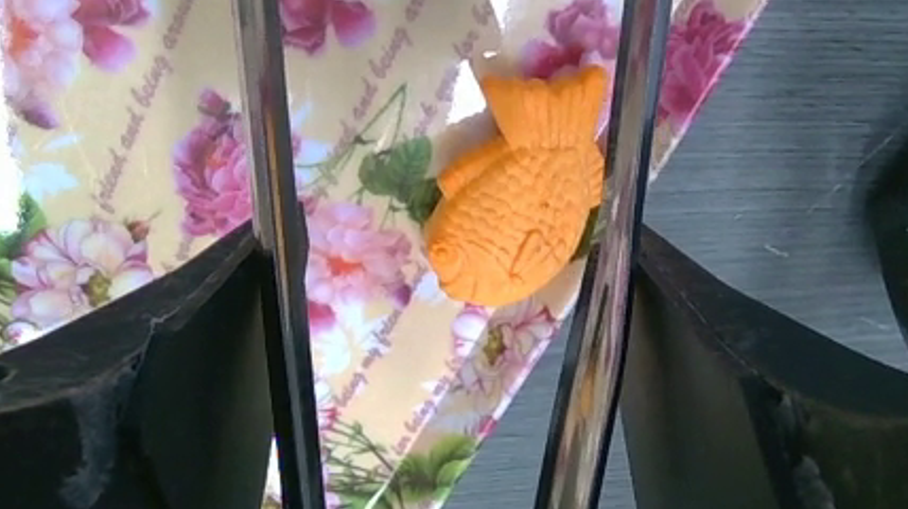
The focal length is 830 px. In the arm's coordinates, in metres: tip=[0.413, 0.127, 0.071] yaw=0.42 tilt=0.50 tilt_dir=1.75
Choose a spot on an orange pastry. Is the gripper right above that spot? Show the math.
Orange pastry: pixel (508, 225)
Where the gripper would land: (427, 132)
Gap right in the picture ~ 0.017 m
Gap up in the picture ~ -0.018 m
Picture right, in the arm's axes = (cos(yaw), sin(yaw)) = (cos(0.42), sin(0.42)) = (0.913, 0.408)
Picture up, in the arm's axes = (-sin(yaw), cos(yaw)) = (-0.408, 0.913)
Move = gap right * picture right + gap up * picture up = 0.017 * (0.913, 0.408) + (-0.018) * (-0.408, 0.913) = (0.023, -0.009) m
Target = tip + move = (0.413, 0.127) + (0.023, -0.009) = (0.436, 0.118) m
Length of the move = sqrt(0.023**2 + (-0.009)**2) = 0.025 m
Lined up (within 0.02 m)? 0.025 >= 0.02, so no
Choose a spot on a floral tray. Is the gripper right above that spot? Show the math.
Floral tray: pixel (11, 124)
Where the gripper would land: (427, 132)
Gap right in the picture ~ -0.091 m
Gap up in the picture ~ 0.008 m
Picture right, in the arm's axes = (cos(yaw), sin(yaw)) = (cos(0.42), sin(0.42)) = (0.913, 0.408)
Picture up, in the arm's axes = (-sin(yaw), cos(yaw)) = (-0.408, 0.913)
Move = gap right * picture right + gap up * picture up = -0.091 * (0.913, 0.408) + 0.008 * (-0.408, 0.913) = (-0.086, -0.030) m
Target = tip + move = (0.413, 0.127) + (-0.086, -0.030) = (0.327, 0.097) m
Length of the move = sqrt((-0.086)**2 + (-0.030)**2) = 0.091 m
Lined up (within 0.02 m)? 0.091 >= 0.02, so no
